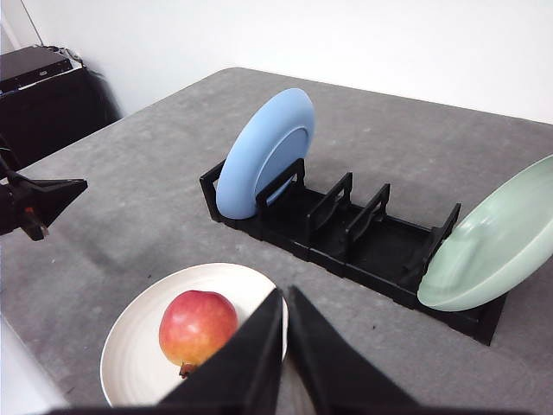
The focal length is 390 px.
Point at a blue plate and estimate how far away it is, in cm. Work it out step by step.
Location: (275, 138)
Endpoints: (218, 206), (309, 100)
Apparent span = √((309 − 218)² + (206 − 100)²) = 140 px
Physical span ≈ 18.2 cm
Distance = focal length × physical span ÷ apparent span = 390 × 18.2 ÷ 140 = 50.7 cm
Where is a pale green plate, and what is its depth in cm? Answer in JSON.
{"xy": [502, 242], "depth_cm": 43.7}
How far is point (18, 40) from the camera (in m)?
2.064
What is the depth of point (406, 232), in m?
0.521
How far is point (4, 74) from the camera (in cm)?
148.3
